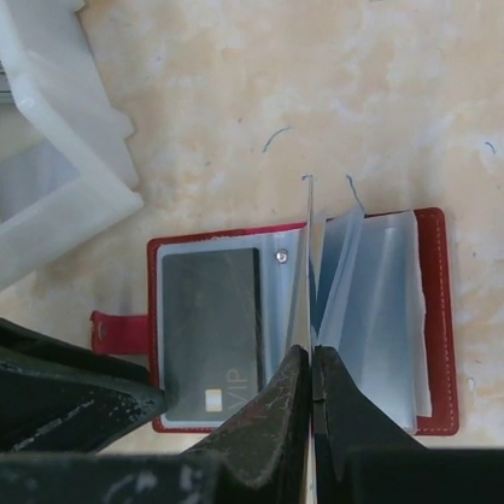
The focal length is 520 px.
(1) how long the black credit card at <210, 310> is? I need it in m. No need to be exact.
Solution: About 0.09 metres
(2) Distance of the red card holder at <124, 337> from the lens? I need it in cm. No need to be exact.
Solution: About 28 centimetres
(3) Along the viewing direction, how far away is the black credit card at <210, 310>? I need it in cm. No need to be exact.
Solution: About 26 centimetres
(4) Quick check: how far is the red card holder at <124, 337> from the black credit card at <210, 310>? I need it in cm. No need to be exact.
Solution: About 6 centimetres
